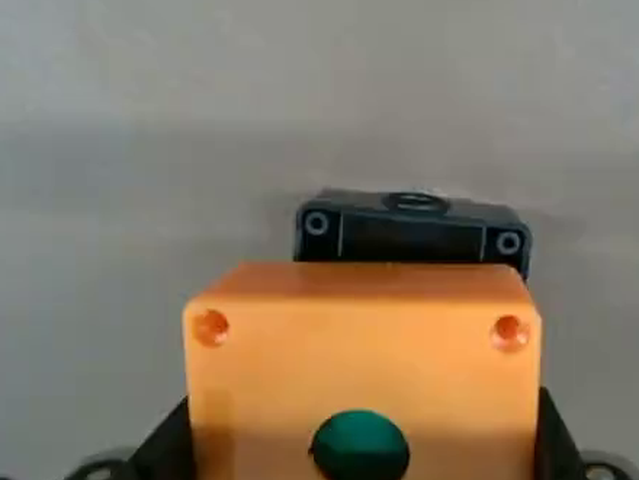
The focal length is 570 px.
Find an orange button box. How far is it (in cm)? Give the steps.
Pixel: (363, 421)
Opposite edges: (189, 410), (536, 410)
Apparent size = 536 − 189 = 347 px
Real size ≈ 7.4 cm
Depth = focal length × real size / apparent size = 570 × 7.4 / 347 = 12.2 cm
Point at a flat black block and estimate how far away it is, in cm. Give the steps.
Pixel: (410, 230)
Opposite edges: (295, 221), (531, 241)
Apparent size = √((531 − 295)² + (241 − 221)²) = 237 px
Real size ≈ 6.9 cm
Depth = focal length × real size / apparent size = 570 × 6.9 / 237 = 16.6 cm
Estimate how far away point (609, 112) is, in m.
0.19
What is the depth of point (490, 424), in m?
0.12
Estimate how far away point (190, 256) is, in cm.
20.1
